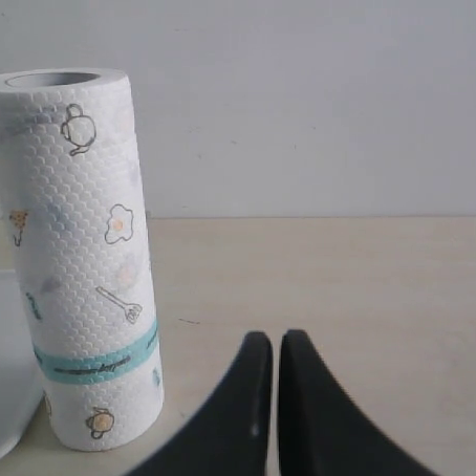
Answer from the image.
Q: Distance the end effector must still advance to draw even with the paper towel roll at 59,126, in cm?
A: I'd say 17.4 centimetres.
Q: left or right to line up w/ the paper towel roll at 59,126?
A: Left!
